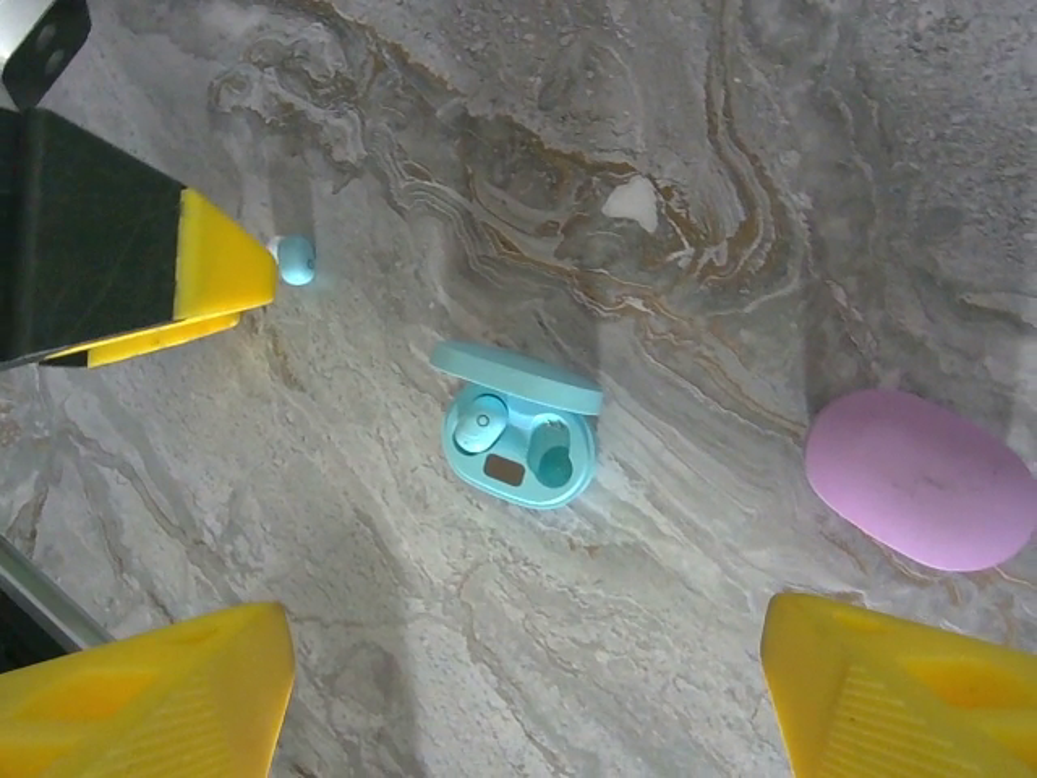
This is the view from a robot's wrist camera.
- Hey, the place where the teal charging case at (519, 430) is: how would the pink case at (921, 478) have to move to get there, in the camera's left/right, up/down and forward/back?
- Left by 11.0 cm / up by 1.0 cm / forward by 5.5 cm
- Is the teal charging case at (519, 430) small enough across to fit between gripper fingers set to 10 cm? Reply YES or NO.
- YES
